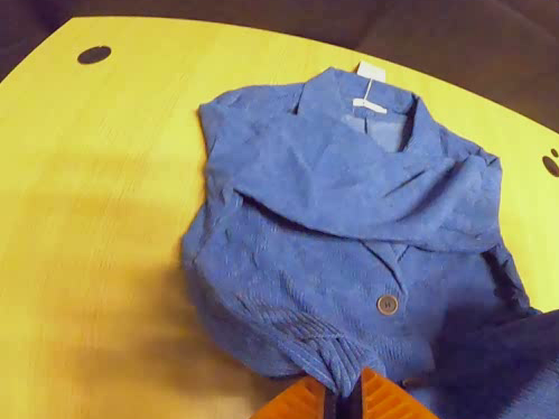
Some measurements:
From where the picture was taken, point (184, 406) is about 273mm away.
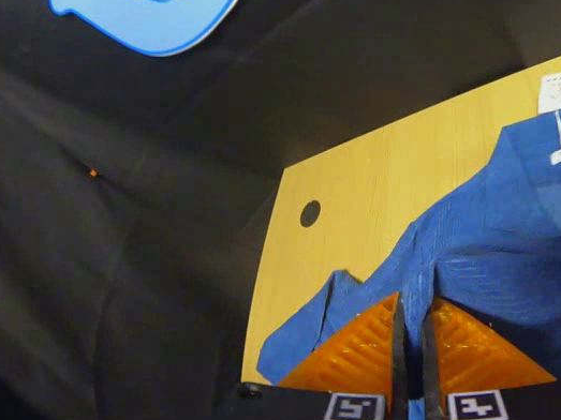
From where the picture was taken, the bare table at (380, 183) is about 494mm away.
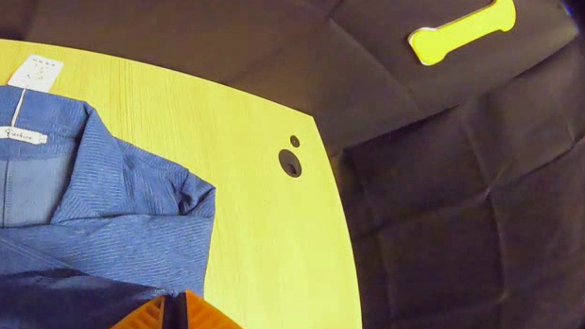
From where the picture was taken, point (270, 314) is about 351mm away.
